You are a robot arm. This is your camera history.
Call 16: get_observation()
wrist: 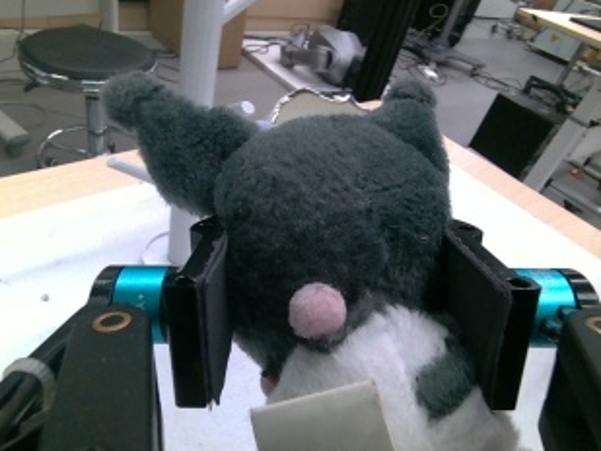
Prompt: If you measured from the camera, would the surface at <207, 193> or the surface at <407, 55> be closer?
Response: The surface at <207, 193>, by the look of it.

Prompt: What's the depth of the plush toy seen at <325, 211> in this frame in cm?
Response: I'd say 7.8 cm.

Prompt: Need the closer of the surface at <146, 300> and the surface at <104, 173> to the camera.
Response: It looks like the surface at <146, 300> is nearer.

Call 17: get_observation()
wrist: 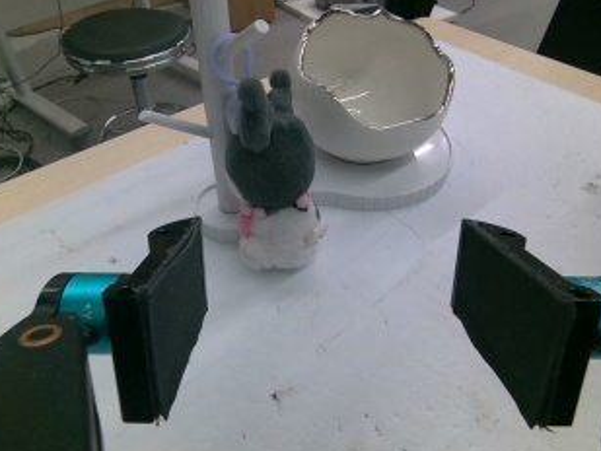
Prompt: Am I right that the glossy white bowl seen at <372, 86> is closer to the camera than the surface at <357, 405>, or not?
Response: no

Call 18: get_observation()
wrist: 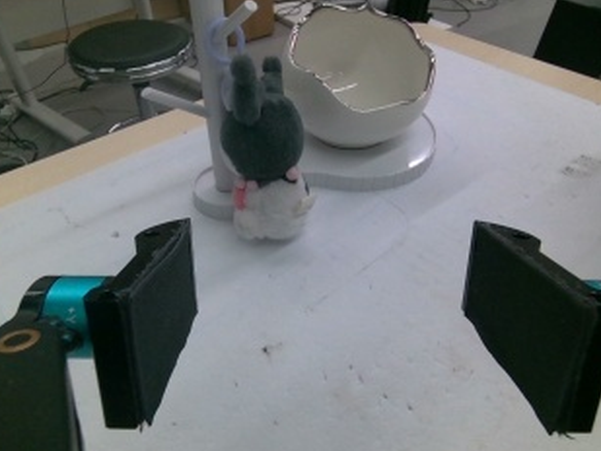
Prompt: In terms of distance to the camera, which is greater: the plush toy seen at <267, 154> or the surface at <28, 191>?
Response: The surface at <28, 191>.

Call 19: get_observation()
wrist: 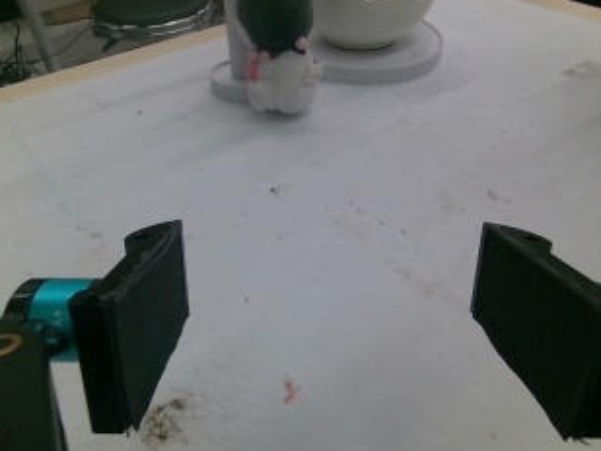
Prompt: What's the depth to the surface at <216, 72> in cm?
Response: I'd say 37.5 cm.

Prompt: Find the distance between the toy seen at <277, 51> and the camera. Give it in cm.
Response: It's about 31.6 cm away.

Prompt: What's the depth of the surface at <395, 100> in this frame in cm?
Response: I'd estimate 37.0 cm.

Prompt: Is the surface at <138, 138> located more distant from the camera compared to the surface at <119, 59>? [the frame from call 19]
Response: no

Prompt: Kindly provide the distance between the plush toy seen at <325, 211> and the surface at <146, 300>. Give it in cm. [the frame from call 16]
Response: They're about 3.7 cm apart.

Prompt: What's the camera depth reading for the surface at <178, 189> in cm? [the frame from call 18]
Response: About 36.2 cm.

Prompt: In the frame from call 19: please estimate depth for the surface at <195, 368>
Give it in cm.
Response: The camera is 19.3 cm from the surface at <195, 368>.

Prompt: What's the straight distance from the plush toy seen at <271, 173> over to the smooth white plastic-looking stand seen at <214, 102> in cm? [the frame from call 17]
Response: About 5.5 cm, straight-line.

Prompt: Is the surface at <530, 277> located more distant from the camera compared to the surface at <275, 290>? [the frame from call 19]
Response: no

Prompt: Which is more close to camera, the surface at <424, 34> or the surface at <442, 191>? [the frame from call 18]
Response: It's the surface at <442, 191>.

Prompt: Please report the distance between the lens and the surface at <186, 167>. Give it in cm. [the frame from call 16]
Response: It's about 9.8 cm away.

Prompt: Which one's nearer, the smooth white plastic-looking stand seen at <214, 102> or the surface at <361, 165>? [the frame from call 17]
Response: The smooth white plastic-looking stand seen at <214, 102> is closer to the camera.

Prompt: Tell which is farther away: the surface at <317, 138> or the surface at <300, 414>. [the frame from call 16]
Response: The surface at <317, 138>, I'd say.

